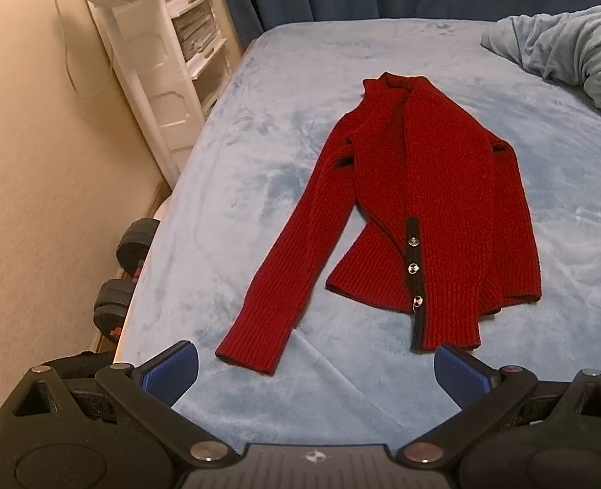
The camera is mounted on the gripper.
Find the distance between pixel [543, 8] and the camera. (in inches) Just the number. 42.3
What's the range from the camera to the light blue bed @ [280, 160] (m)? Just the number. 0.679
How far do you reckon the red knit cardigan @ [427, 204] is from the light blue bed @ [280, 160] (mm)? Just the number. 291
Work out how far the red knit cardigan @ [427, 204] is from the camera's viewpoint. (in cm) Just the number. 52.5
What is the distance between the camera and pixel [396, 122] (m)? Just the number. 0.686
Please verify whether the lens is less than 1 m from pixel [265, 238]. Yes
